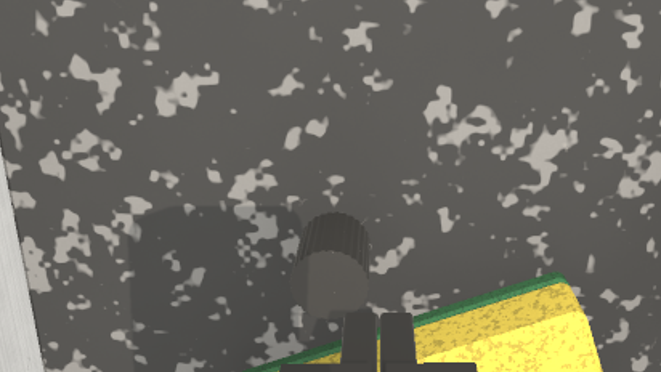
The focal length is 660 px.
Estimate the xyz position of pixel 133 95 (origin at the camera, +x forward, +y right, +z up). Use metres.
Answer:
(0.190, -0.055, 0.025)

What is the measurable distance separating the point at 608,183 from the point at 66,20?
15.9cm

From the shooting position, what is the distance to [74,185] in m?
0.201

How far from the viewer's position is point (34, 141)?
197mm

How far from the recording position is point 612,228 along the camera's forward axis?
0.194 metres

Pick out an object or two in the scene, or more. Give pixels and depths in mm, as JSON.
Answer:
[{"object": "cap", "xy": [331, 266], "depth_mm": 177}]

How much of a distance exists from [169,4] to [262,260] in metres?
0.079

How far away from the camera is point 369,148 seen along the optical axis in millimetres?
191

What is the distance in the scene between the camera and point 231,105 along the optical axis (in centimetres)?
18.9

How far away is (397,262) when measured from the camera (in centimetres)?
20.4

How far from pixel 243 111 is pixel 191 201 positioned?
0.107ft

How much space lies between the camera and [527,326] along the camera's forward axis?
0.181 metres

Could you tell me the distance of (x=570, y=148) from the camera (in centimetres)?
18.6

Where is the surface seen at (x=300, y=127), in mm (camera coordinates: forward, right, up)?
(190, -8, 17)
